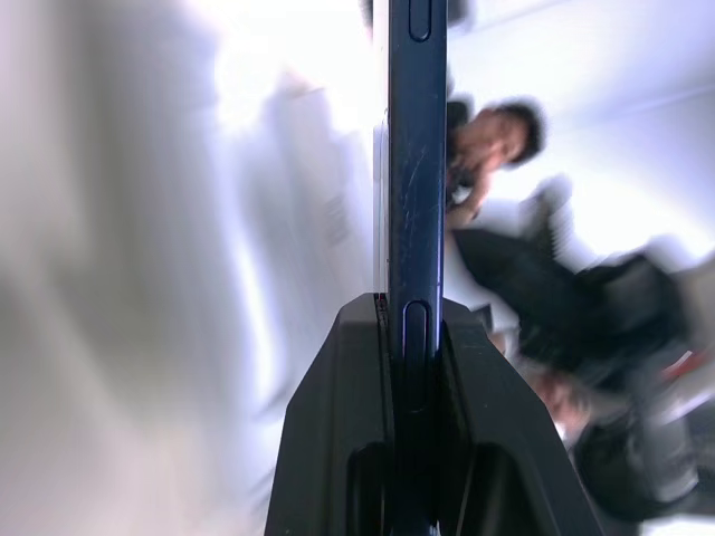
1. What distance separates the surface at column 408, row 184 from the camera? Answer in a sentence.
I'd say 70 mm.
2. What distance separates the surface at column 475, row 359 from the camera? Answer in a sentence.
I'd say 69 mm.
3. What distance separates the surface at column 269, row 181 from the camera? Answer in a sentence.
I'd say 208 mm.
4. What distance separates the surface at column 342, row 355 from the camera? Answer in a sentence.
I'd say 69 mm.
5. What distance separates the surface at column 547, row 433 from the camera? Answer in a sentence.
I'd say 60 mm.
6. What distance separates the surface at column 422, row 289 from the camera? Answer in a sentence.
I'd say 70 mm.
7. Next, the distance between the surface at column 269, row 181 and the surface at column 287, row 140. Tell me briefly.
Straight line: 37 mm.
